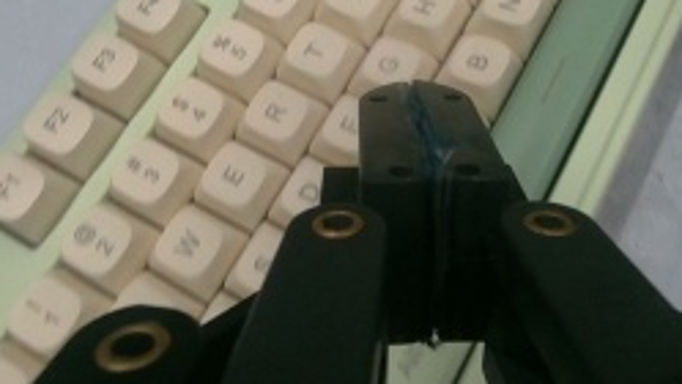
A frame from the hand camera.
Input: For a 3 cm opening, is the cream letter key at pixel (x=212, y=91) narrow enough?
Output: Yep.
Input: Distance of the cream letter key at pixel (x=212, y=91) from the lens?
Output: I'd estimate 146 mm.
